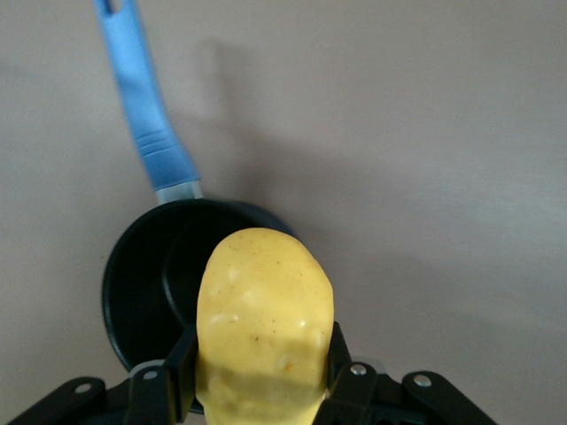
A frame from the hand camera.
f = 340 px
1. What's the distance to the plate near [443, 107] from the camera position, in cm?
no plate in this image
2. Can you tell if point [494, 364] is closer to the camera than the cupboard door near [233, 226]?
not visible
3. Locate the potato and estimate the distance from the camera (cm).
[263, 328], 11.8 centimeters
